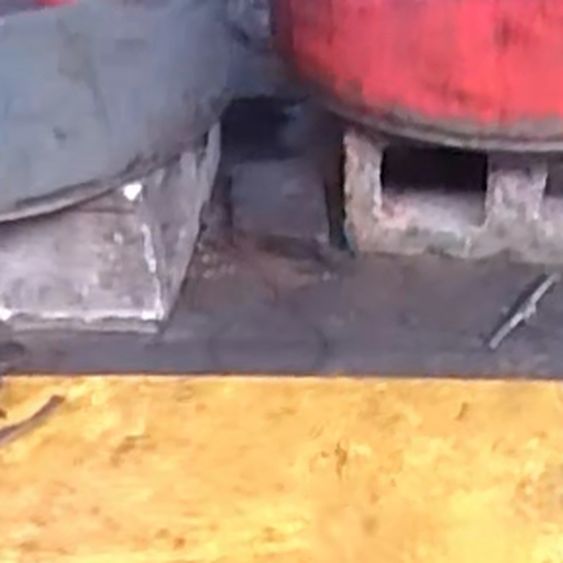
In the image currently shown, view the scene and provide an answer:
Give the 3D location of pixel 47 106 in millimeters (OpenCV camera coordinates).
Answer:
(-207, -155, 1038)

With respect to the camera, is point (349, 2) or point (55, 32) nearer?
point (55, 32)

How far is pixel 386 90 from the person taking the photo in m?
1.17

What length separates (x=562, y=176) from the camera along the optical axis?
53.08 inches

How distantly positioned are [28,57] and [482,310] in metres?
0.52

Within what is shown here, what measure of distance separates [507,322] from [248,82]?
1.878ft

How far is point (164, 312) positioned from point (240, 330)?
0.271 feet

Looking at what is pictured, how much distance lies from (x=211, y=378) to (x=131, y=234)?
0.542 ft

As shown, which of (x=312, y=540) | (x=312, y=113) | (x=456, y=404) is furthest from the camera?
(x=312, y=113)

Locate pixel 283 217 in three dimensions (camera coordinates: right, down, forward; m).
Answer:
(0.003, -0.072, 1.293)

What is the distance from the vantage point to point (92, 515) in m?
1.04

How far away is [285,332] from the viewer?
1.21 meters

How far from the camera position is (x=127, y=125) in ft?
3.64

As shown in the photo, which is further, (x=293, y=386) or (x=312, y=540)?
(x=293, y=386)

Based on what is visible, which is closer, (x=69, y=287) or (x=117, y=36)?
(x=117, y=36)

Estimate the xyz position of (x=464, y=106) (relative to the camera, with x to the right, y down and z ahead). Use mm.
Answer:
(182, -174, 1138)

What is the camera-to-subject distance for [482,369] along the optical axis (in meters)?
1.14

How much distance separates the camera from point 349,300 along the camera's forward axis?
1224 mm

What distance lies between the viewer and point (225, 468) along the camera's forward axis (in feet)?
3.49

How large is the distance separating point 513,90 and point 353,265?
0.956 feet

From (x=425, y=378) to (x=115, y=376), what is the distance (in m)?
0.31

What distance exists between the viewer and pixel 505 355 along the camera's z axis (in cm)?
115.2

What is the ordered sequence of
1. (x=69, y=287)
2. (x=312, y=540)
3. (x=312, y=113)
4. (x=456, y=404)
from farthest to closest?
1. (x=312, y=113)
2. (x=69, y=287)
3. (x=456, y=404)
4. (x=312, y=540)
